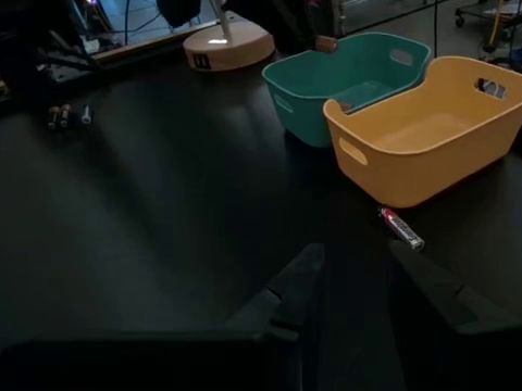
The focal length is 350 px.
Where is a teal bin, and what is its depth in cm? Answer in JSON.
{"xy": [373, 68], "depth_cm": 41.6}
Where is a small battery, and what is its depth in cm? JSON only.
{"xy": [400, 227], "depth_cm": 24.4}
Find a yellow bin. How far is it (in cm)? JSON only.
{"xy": [417, 158], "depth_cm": 22.6}
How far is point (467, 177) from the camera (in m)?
0.29
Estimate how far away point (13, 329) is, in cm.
22.4
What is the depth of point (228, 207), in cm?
29.2
